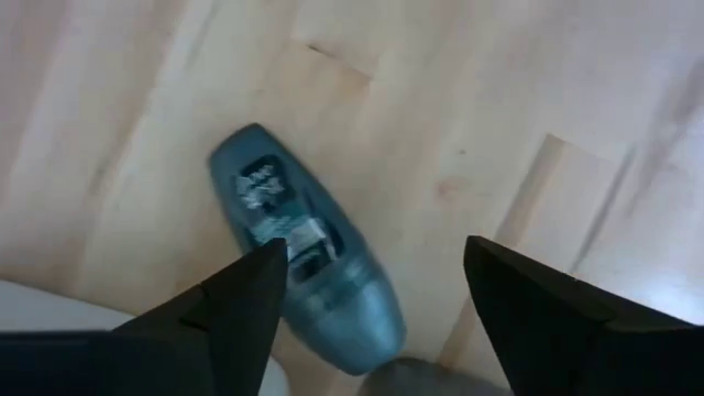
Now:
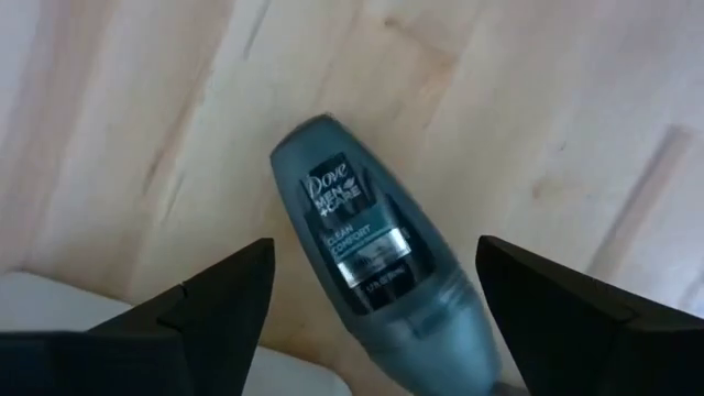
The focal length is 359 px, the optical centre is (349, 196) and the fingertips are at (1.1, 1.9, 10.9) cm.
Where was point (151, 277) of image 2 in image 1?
[97, 272]
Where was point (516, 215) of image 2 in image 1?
[423, 209]
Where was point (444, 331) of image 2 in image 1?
[353, 302]
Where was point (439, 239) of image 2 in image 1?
[349, 226]
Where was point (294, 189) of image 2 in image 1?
[227, 186]
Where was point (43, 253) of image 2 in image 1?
out of view
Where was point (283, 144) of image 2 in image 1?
[217, 149]
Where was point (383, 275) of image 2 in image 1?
[299, 257]
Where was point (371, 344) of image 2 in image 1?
[291, 318]
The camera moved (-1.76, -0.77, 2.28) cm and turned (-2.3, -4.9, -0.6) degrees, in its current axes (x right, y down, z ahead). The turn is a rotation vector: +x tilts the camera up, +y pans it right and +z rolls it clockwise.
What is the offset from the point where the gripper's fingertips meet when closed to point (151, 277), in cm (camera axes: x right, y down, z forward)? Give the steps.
Same point in image 1: (97, 272)
Lens distortion: small
With the camera's turn undone = (97, 272) rotated by (2.3, 4.9, 0.6) degrees = (141, 251)
Parallax in y = 251 − 277 = -26 px
Pixels from centre = 251 − 196 = 55 px
Depth = (focal length × move down − pixels from centre × move ahead) / parallax = (359 × (-0.77) − 55 × 2.28) / (-26) = (-276.43 − 125.4) / (-26) = -401.83 / (-26) = 15.5 cm
Right of the camera = (x − centre x) × depth / focal length = (151 − 349) × 15.5 / 359 = -8.5 cm
Down from the camera = (y − centre y) × depth / focal length = (277 − 196) × 15.5 / 359 = 3.5 cm
Offset = (right, down, depth) − fingertips = (-8.5, 3.5, 15.5) − (1.1, 1.9, 10.9) = (-9.6, 1.6, 4.6) cm
Between the fingers? no
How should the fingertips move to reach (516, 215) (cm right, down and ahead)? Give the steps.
Same point in image 1: (423, 209)
Lens distortion: small
With the camera's turn undone = (423, 209) rotated by (2.3, 4.9, 0.6) degrees = (456, 196)
Parallax in x = 456 − 516 = -60 px
Pixels from centre = 456 − 349 = 107 px
Depth = (focal length × move right − pixels from centre × move ahead) / parallax = (359 × (-1.76) − 107 × 2.28) / (-60) = (-631.84 − 243.96) / (-60) = -875.8 / (-60) = 14.6 cm
Right of the camera = (x − centre x) × depth / focal length = (516 − 349) × 14.6 / 359 = 6.8 cm
Down from the camera = (y − centre y) × depth / focal length = (215 − 196) × 14.6 / 359 = 0.8 cm
Offset = (right, down, depth) − fingertips = (6.8, 0.8, 14.6) − (1.1, 1.9, 10.9) = (5.7, -1.1, 3.7) cm
Between the fingers? no
